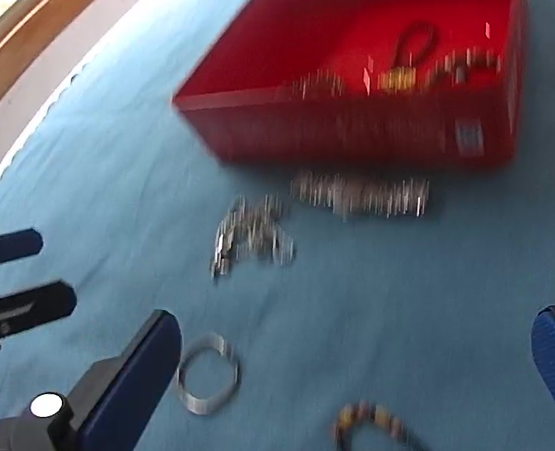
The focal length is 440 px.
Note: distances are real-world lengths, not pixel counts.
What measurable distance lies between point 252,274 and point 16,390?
283 mm

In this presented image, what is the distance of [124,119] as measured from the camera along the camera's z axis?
521 millimetres

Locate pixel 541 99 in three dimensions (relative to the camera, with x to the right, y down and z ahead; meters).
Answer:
(0.175, -0.083, 0.246)

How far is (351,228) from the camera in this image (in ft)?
0.879

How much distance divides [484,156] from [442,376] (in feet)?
0.415

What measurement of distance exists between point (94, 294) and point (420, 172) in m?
0.284

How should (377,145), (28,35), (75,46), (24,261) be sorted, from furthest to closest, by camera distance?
(75,46) → (28,35) → (24,261) → (377,145)

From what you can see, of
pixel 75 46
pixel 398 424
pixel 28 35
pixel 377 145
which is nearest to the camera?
pixel 398 424

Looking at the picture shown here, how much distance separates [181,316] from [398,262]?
15.3cm

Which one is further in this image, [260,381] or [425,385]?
[260,381]

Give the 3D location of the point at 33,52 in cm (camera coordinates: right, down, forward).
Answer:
(-89.9, -57.8, 130.1)

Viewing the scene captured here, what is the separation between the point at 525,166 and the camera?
8.98 inches

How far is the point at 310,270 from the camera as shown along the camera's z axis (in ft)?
0.873

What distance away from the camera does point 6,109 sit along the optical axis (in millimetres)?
1268

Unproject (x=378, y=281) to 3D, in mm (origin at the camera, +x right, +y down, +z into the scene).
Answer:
(56, 32, 239)

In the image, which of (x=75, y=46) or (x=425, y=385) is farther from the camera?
(x=75, y=46)

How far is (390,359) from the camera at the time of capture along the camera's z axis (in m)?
0.211

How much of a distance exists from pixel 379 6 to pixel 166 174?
26.9 centimetres

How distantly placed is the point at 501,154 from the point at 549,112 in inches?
2.24

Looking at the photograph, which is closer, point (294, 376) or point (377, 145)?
point (294, 376)

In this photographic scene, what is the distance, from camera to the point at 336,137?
10.73 inches

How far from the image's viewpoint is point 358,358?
22.0 centimetres

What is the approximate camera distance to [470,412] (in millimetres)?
177
